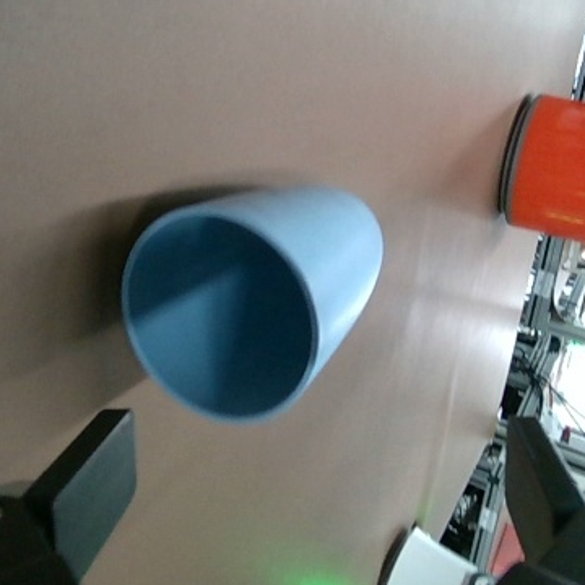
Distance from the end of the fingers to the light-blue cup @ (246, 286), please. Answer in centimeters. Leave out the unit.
11.4

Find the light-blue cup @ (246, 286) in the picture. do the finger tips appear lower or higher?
lower

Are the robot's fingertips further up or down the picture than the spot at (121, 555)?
up

